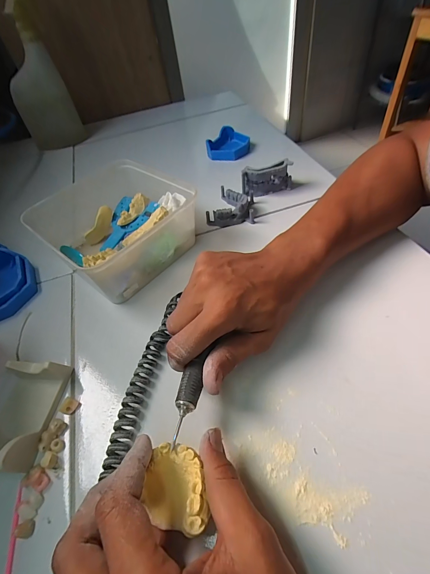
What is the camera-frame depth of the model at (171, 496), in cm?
19.2
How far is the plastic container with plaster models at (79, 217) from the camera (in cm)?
36.6
